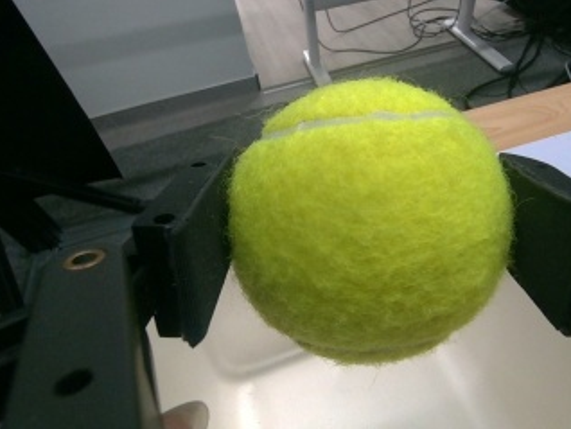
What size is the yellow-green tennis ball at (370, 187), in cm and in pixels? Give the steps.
Real span ≈ 6.8 cm
Opposite edges: (370, 79), (370, 363)
Span in the image = 363 − 79 = 284 px
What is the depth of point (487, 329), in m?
0.284
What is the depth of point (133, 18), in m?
1.413
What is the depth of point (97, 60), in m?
1.463
